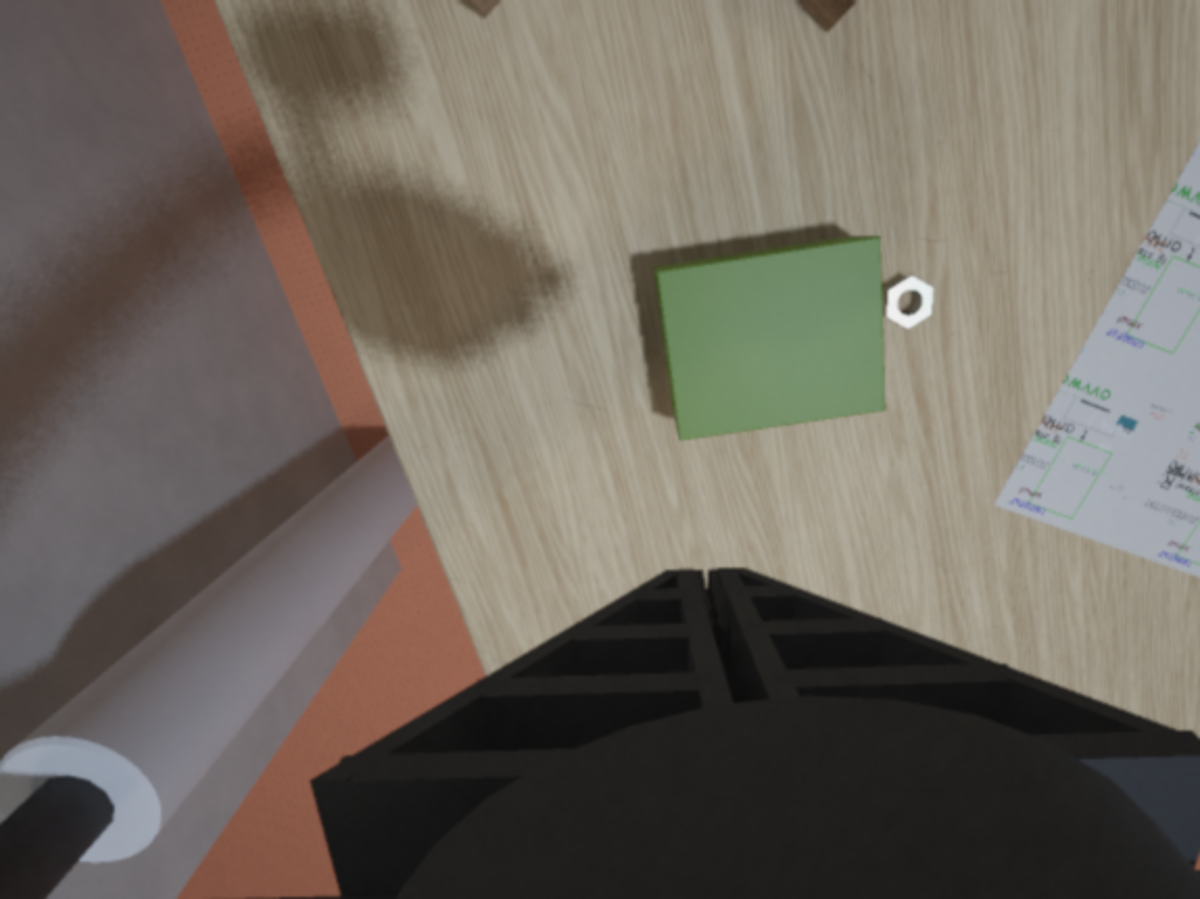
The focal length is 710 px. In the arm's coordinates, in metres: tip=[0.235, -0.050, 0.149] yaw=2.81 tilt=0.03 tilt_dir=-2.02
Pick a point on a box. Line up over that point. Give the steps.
Box: at (773, 336)
Where the gripper would land: (656, 363)
Offset right in the image ≈ 0.047 m
Offset up in the image ≈ 0.016 m
Image right, in the arm's axes = (cos(yaw), sin(yaw)) = (cos(2.81), sin(2.81)) = (-0.946, 0.326)
Image up, in the arm's axes = (-sin(yaw), cos(yaw)) = (-0.326, -0.946)
Move = offset right × image right + offset up × image up = 0.047 × (-0.946, 0.326) + 0.016 × (-0.326, -0.946) = (-0.050, 0.000) m
Goal = tip + move = (0.235, -0.050) + (-0.050, 0.000) = (0.185, -0.050) m
Length of the move = √((-0.050)² + 0.000²) = 0.050 m
Lined up already (within 0.02 m)? 0.050 ≥ 0.02, so no
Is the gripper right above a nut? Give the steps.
Nut: at (919, 303)
Where the gripper would land: (656, 363)
Offset right in the image ≈ 0.120 m
Offset up in the image ≈ 0.024 m
Image right, in the arm's axes = (cos(yaw), sin(yaw)) = (cos(2.81), sin(2.81)) = (-0.946, 0.326)
Image up, in the arm's axes = (-sin(yaw), cos(yaw)) = (-0.326, -0.946)
Move = offset right × image right + offset up × image up = 0.120 × (-0.946, 0.326) + 0.024 × (-0.326, -0.946) = (-0.121, 0.016) m
Goal = tip + move = (0.235, -0.050) + (-0.121, 0.016) = (0.114, -0.034) m
Length of the move = √((-0.121)² + 0.016²) = 0.122 m
Lined up (within 0.02 m)? 0.122 ≥ 0.02, so no
